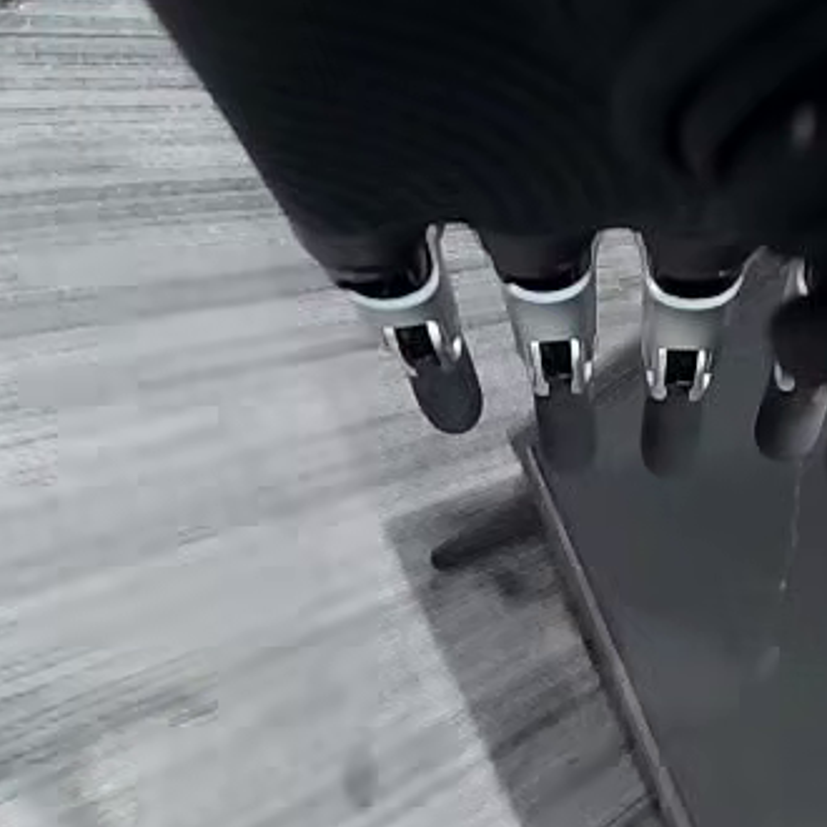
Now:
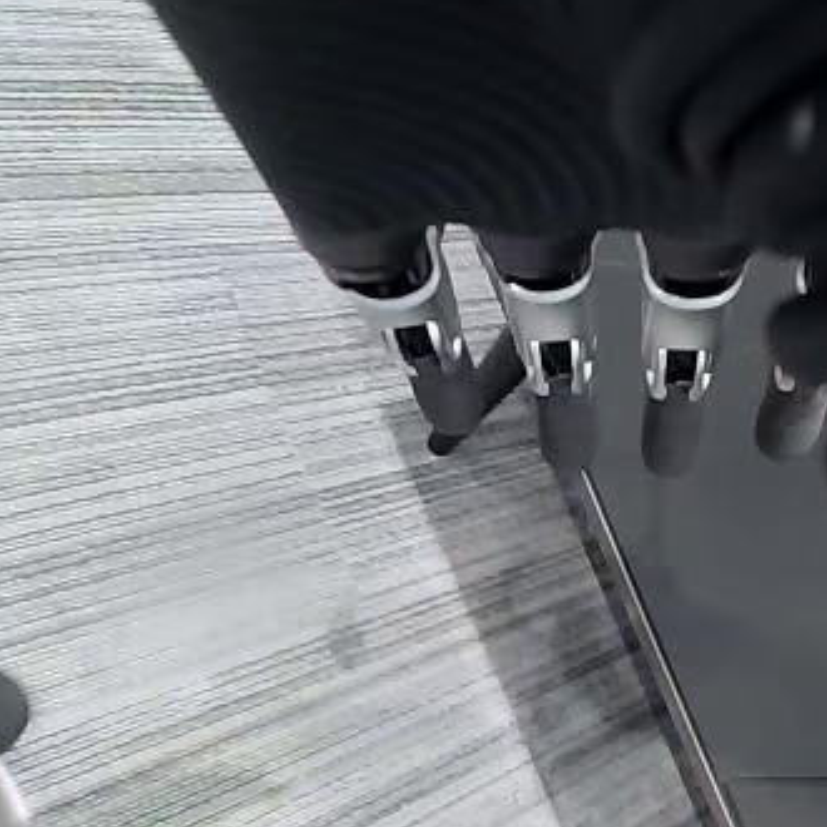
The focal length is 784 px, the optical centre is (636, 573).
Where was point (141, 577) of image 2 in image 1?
[152, 745]
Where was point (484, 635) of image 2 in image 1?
[492, 753]
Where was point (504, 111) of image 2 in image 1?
on the gripper
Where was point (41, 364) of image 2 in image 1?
[32, 527]
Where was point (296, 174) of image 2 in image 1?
on the gripper
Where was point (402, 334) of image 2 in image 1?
on the gripper
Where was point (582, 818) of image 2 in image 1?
out of view
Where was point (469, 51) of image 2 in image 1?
on the gripper
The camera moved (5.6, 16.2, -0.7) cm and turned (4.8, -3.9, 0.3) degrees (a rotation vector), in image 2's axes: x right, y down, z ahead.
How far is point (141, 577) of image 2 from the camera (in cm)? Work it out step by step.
Same point in image 1: (152, 745)
Lens distortion: small
Without the rotation = (152, 745) rotated by (-4.8, 3.9, -0.3) degrees = (214, 810)
Shift in y = 810 − 577 = 233 px
Pixels from centre = 810 − 573 = 237 px
Depth = (focal length × move down − pixels from centre × move ahead) ÷ shift = (784 × 16.2 − 237 × (-0.7)) ÷ 233 = (12700.8 − (-165.9)) ÷ 233 = 12866.7 ÷ 233 = 55.2 cm
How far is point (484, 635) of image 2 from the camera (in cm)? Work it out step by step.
Same point in image 1: (492, 753)
Lens distortion: small
Without the rotation = (492, 753) rotated by (-4.8, 3.9, -0.3) degrees = (545, 822)
Shift in y = 822 − 635 = 187 px
Pixels from centre = 822 − 573 = 249 px
Depth = (focal length × move down − pixels from centre × move ahead) ÷ shift = (784 × 16.2 − 249 × (-0.7)) ÷ 187 = (12700.8 − (-174.3)) ÷ 187 = 12875.1 ÷ 187 = 68.9 cm
